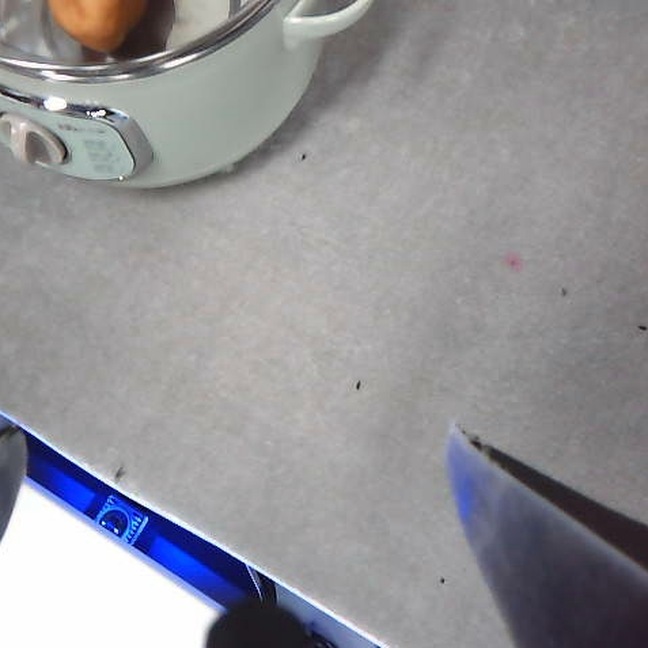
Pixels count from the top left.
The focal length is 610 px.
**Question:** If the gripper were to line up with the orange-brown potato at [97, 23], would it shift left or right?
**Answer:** Left.

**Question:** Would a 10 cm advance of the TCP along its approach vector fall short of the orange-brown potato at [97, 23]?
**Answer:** Yep.

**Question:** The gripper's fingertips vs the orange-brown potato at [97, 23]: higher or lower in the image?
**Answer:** Lower.

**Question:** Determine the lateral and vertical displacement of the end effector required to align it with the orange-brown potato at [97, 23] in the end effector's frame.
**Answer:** 8.8 cm to the left, then 10.6 cm up.

